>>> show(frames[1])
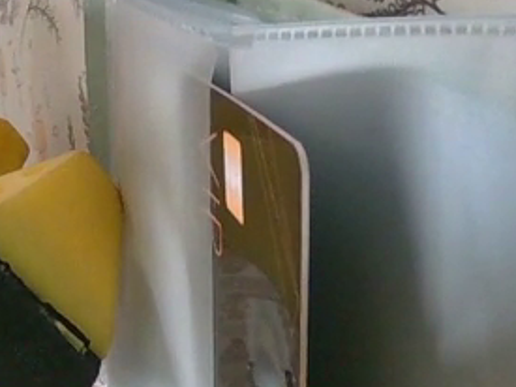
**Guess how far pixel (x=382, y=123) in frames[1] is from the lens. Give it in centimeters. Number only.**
8.3

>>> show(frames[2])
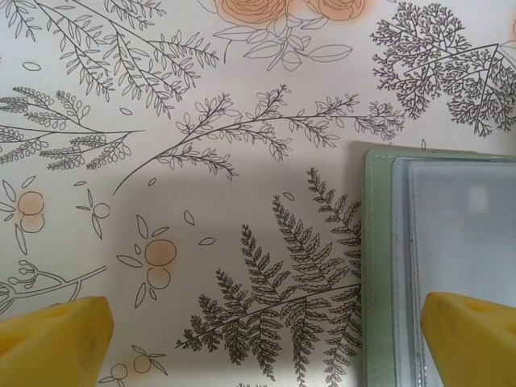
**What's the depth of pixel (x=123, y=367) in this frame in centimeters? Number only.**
12.1

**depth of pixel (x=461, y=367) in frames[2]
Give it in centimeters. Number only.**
7.7

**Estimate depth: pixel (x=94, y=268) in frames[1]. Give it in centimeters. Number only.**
13.6

